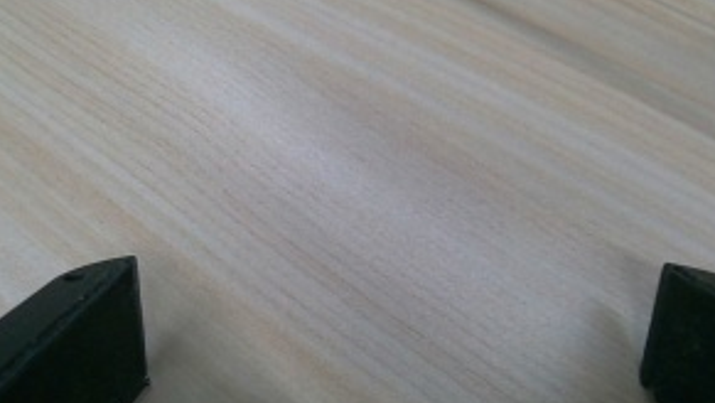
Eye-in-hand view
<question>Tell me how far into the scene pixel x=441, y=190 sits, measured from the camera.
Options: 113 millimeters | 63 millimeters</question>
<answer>113 millimeters</answer>
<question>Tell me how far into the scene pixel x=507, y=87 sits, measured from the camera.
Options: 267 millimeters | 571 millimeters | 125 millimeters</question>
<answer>125 millimeters</answer>
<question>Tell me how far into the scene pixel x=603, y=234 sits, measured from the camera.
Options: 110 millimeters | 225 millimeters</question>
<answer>110 millimeters</answer>
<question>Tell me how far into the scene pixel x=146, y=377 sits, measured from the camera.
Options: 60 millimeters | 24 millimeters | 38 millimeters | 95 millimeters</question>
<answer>95 millimeters</answer>
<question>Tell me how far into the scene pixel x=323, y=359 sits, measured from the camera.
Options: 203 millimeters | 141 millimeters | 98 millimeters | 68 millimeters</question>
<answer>98 millimeters</answer>
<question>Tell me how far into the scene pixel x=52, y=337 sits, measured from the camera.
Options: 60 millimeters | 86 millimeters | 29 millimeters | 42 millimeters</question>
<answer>60 millimeters</answer>
